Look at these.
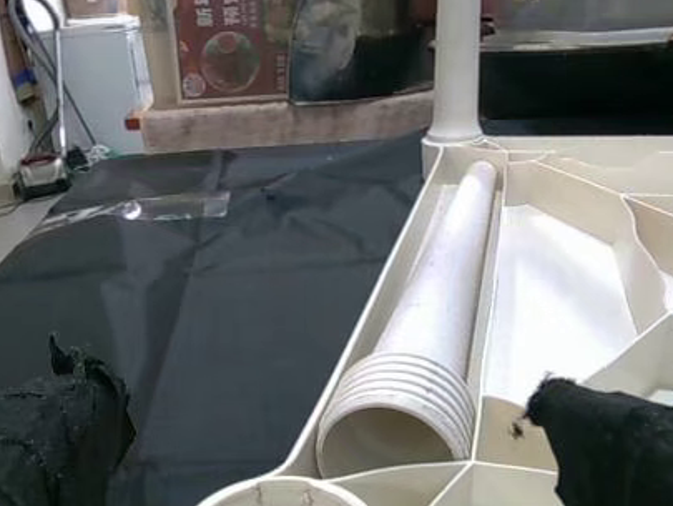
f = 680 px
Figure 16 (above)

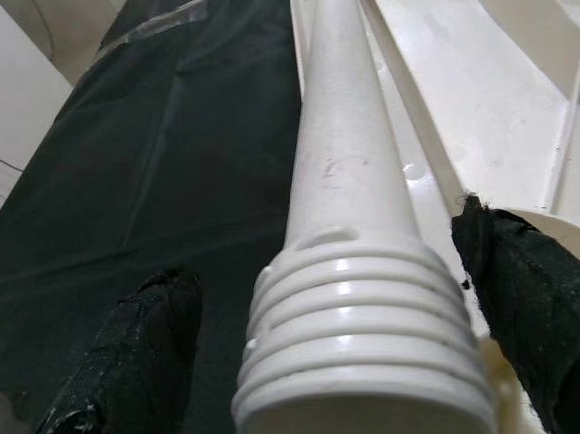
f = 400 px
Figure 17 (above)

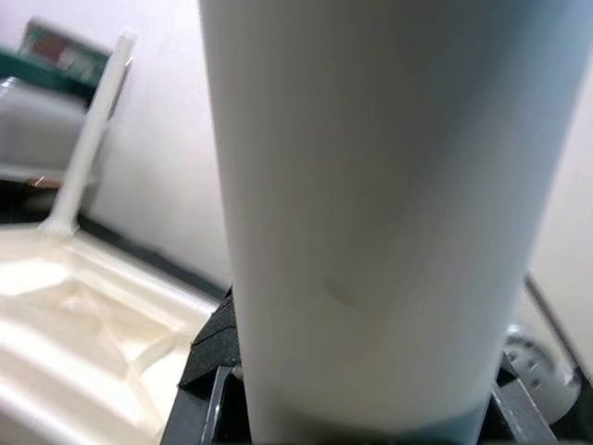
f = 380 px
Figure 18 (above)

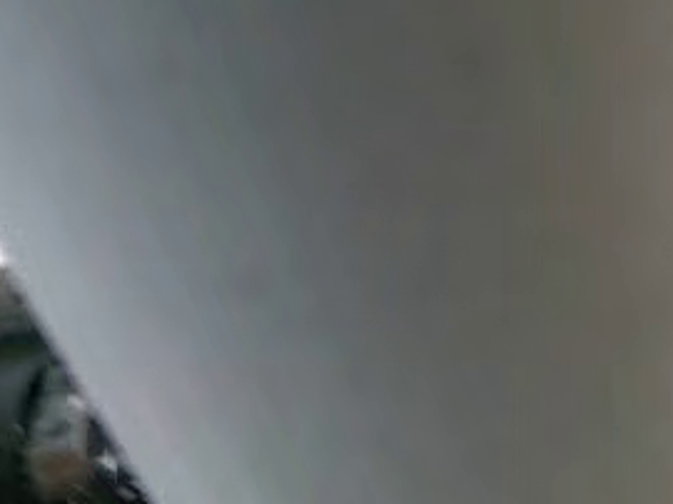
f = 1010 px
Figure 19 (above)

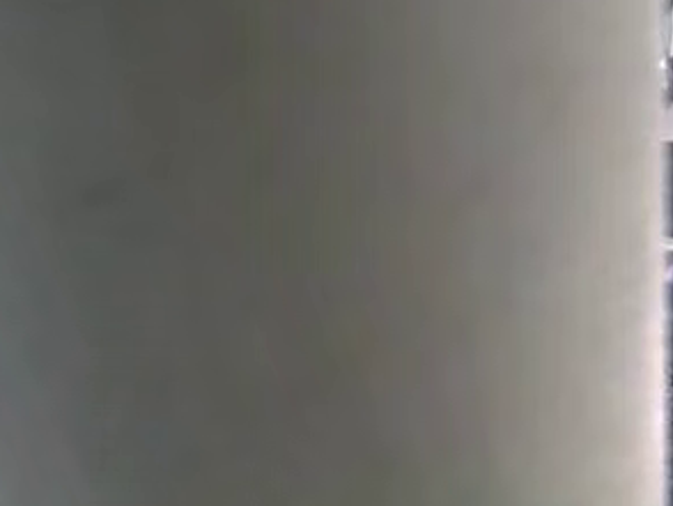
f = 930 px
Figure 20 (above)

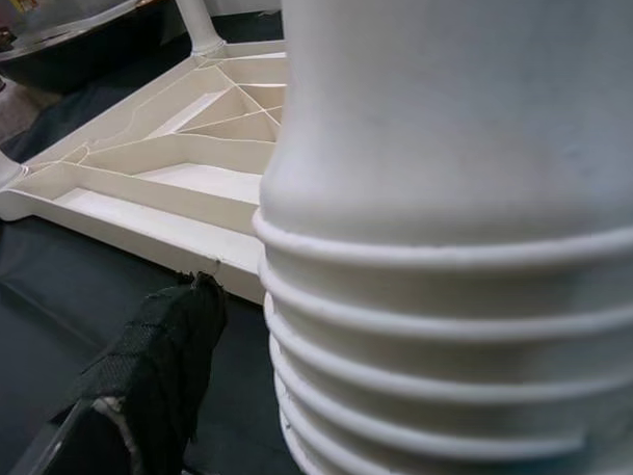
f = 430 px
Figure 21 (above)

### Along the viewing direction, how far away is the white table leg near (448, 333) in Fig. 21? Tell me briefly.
It's 67 mm away.

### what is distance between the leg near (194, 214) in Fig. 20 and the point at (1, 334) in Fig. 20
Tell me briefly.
It comes to 12 mm.

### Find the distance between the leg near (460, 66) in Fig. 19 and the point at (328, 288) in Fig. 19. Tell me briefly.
It's about 12 mm.

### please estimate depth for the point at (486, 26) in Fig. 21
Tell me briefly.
I'd say 61 mm.

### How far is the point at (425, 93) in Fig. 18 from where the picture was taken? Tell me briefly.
40 mm, roughly.

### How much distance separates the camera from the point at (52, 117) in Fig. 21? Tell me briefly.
I'd estimate 687 mm.

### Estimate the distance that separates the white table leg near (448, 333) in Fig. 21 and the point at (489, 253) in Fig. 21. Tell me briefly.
Best guess: 14 mm.

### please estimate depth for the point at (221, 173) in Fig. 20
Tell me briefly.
I'd estimate 43 mm.

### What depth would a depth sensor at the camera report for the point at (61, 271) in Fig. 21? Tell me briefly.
The camera is 366 mm from the point at (61, 271) in Fig. 21.

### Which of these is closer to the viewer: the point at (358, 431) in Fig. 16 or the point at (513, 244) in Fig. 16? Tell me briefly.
The point at (358, 431) in Fig. 16 is nearer the lens.

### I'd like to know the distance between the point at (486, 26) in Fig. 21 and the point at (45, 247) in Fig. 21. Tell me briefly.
About 445 mm, straight-line.

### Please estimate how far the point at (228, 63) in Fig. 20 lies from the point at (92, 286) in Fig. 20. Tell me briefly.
Looks like 12 mm.

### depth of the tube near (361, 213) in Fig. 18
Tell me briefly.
Roughly 45 mm from the viewpoint.

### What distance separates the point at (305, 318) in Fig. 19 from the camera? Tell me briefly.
48 mm or so.

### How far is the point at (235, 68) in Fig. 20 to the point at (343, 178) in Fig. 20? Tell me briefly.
Straight line: 7 mm.

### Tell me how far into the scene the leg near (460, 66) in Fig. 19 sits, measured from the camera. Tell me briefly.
41 mm, roughly.

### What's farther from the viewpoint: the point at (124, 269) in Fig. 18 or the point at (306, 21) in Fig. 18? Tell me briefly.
Farther: the point at (124, 269) in Fig. 18

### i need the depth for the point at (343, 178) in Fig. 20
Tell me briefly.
About 44 mm.

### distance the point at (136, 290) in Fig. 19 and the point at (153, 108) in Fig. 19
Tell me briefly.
I'd say 11 mm.

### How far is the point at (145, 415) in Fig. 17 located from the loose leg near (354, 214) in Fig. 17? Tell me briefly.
58 mm or so.

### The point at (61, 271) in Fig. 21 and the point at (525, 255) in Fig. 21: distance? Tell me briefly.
Best guess: 394 mm.

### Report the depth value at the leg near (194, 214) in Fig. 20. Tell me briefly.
It's roughly 43 mm from the lens.

